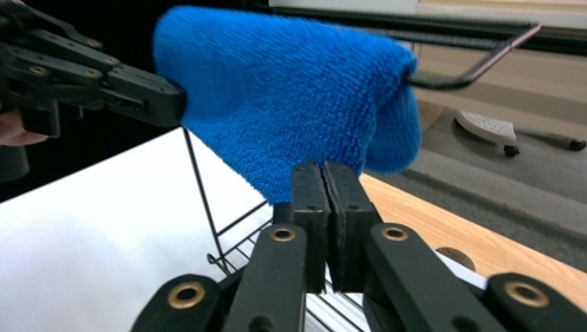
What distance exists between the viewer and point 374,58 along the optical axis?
0.390ft

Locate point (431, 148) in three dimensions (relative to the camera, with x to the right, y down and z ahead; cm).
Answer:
(73.9, -9.6, 159.2)

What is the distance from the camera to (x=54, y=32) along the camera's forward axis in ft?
0.609

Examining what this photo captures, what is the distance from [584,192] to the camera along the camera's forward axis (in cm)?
125.2

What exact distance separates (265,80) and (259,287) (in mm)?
111

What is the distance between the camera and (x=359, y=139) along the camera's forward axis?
0.423 feet

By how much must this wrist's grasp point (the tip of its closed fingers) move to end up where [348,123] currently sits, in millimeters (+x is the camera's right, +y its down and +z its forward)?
(15, -27, 16)

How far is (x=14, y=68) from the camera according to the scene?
0.142m

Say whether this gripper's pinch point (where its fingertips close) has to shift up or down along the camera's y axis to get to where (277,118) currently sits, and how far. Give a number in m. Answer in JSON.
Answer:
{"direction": "up", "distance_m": 0.032}

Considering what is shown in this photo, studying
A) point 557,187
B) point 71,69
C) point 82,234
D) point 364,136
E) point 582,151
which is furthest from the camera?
point 582,151

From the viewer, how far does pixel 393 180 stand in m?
1.402

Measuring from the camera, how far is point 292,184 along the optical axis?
94 millimetres

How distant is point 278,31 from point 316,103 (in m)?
0.039

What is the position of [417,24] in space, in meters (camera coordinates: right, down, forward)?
(0.377, -0.431, 0.901)

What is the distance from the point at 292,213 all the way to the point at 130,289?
0.342 meters

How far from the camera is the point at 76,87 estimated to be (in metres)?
0.157

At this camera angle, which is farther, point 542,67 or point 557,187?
point 557,187

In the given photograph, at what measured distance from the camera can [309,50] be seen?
132mm

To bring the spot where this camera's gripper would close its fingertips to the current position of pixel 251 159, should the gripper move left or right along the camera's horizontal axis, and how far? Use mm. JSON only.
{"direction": "left", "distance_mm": 31}

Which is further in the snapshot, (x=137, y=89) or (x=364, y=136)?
(x=137, y=89)

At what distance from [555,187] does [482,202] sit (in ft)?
1.173

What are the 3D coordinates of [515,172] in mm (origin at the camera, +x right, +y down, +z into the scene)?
(1039, 26, 1386)

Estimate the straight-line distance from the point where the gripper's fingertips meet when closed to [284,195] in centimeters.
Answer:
3.5

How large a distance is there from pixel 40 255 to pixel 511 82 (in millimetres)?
1397

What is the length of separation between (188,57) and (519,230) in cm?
135.5

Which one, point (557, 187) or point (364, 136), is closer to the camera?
point (364, 136)

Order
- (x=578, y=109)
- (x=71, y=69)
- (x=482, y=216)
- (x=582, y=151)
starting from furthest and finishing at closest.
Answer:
(x=582, y=151)
(x=482, y=216)
(x=578, y=109)
(x=71, y=69)
